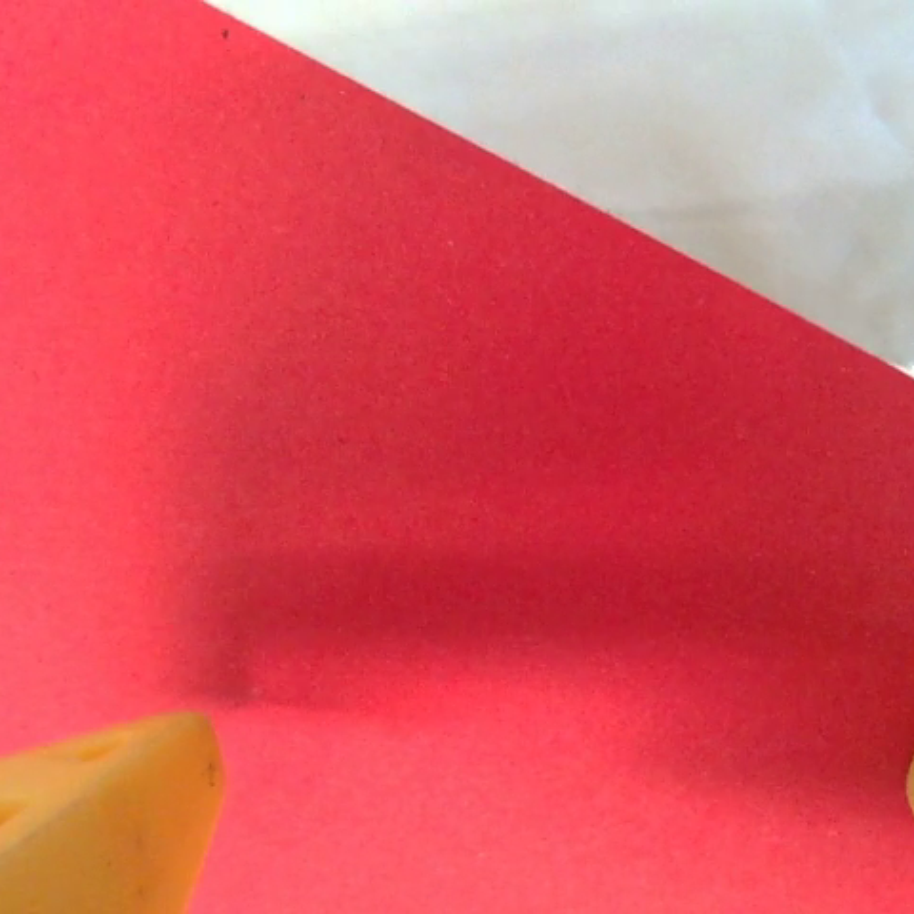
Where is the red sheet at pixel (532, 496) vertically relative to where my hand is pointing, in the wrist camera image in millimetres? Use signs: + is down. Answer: -30
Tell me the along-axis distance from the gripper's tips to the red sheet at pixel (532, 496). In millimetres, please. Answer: 11
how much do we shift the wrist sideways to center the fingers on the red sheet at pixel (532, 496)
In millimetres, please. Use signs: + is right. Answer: -5
